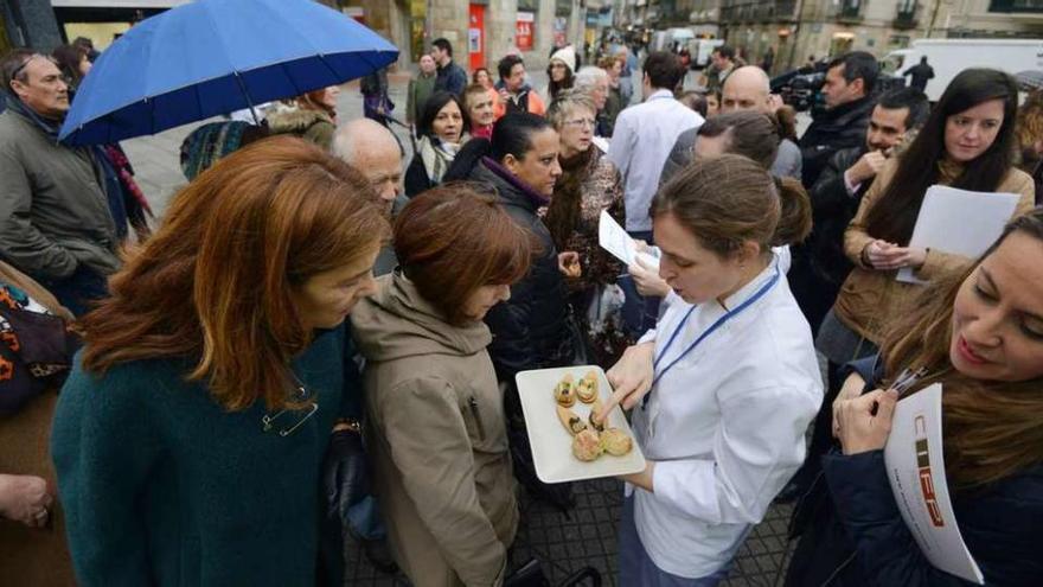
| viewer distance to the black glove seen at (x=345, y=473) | 46 in |
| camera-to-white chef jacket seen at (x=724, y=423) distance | 42 in |
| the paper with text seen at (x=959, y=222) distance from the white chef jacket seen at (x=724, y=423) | 37 in |
